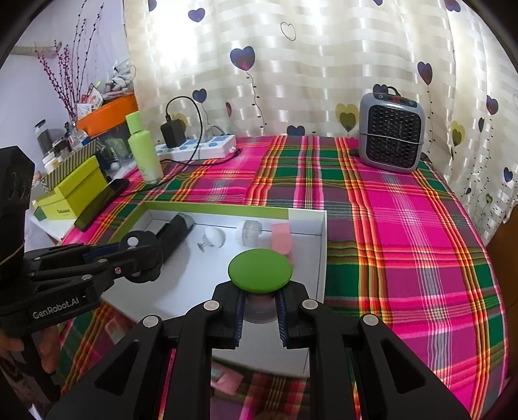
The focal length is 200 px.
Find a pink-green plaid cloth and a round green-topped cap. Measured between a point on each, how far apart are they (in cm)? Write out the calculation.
Pink-green plaid cloth: at (407, 256), depth ≈ 16.5 cm
Round green-topped cap: at (254, 270), depth ≈ 9.8 cm
Difference in the image plane ≈ 16.2 cm
Depth difference = 16.5 - 9.8 = 6.7 cm
Distance = sqrt(difference in the image plane^2 + depth difference^2) = sqrt(16.2^2 + 6.7^2) = 17.5 cm
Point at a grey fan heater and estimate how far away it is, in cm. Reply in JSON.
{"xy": [391, 120], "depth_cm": 23.2}
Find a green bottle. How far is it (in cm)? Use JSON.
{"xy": [141, 142], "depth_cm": 31.4}
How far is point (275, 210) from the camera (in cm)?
20.0
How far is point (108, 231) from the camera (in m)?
0.27
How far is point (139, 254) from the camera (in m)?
0.13
